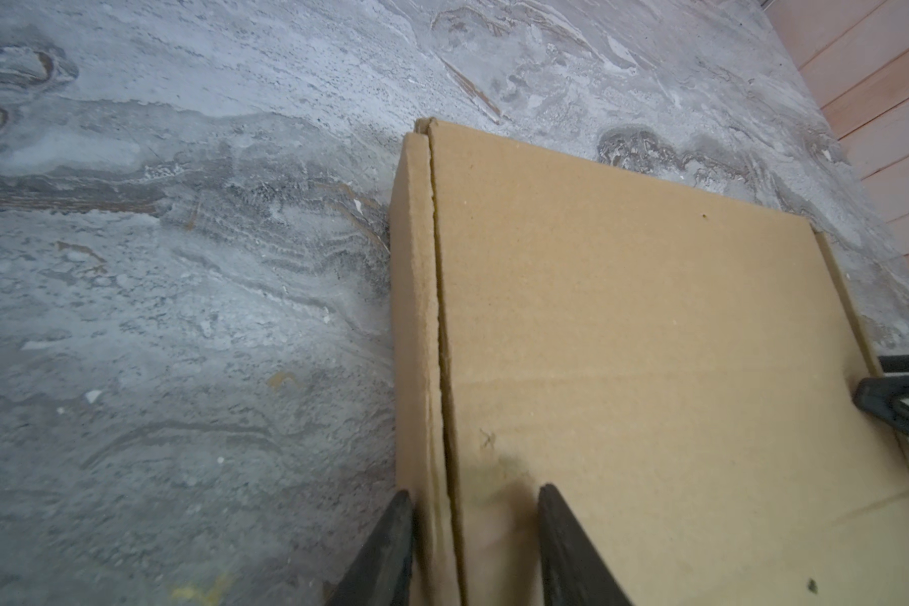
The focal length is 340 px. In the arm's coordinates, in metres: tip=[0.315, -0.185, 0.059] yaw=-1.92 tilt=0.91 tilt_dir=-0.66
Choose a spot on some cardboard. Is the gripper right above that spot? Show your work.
Cardboard: pixel (634, 354)
Where the gripper would land: (471, 509)
Gap right in the picture ≈ 0.068 m
Gap up in the picture ≈ 0.047 m
Picture right, in the arm's axes = (cos(yaw), sin(yaw)) = (cos(-1.92), sin(-1.92)) = (-0.342, -0.940)
Picture up, in the arm's axes = (-sin(yaw), cos(yaw)) = (0.940, -0.342)
Move = gap right × picture right + gap up × picture up = 0.068 × (-0.342, -0.940) + 0.047 × (0.940, -0.342) = (0.021, -0.080) m
Target = tip + move = (0.315, -0.185) + (0.021, -0.080) = (0.336, -0.265) m
Distance to move = √(0.021² + (-0.080)²) = 0.083 m
Lined up (within 0.02 m)? 0.083 ≥ 0.02, so no
